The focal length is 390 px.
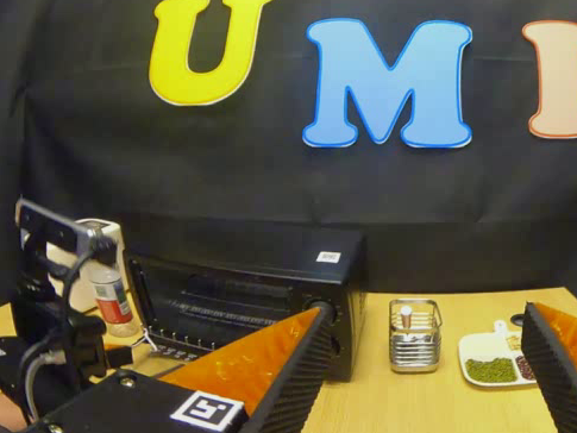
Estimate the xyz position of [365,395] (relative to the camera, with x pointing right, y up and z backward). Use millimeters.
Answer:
(78, -269, -448)

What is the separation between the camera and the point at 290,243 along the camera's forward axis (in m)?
0.573

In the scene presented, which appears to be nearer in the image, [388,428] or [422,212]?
[388,428]

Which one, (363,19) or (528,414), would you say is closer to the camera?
(528,414)

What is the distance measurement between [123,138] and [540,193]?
38.56 inches

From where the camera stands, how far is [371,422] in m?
0.390

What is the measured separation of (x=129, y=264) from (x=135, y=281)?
2.8cm

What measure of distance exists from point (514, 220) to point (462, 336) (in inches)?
11.89

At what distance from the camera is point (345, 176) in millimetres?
759

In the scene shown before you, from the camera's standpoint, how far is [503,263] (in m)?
0.693

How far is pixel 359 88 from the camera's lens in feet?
2.341

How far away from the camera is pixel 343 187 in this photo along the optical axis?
30.12 inches

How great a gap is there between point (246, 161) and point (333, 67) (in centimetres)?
28.9

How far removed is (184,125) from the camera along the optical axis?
0.845 meters

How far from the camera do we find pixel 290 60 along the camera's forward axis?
0.746 meters

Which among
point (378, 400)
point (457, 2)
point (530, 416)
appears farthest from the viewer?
point (457, 2)

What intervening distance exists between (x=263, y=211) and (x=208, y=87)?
0.331 m

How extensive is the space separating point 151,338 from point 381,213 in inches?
20.12

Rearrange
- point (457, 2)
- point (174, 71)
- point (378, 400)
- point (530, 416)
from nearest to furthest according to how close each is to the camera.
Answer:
1. point (530, 416)
2. point (378, 400)
3. point (457, 2)
4. point (174, 71)

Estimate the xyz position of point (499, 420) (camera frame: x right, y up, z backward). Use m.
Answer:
(0.211, -0.289, -0.343)

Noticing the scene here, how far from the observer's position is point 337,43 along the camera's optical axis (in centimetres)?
70.9

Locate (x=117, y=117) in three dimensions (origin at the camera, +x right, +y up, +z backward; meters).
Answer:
(-0.461, 0.253, -0.890)

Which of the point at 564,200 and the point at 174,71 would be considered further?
the point at 174,71
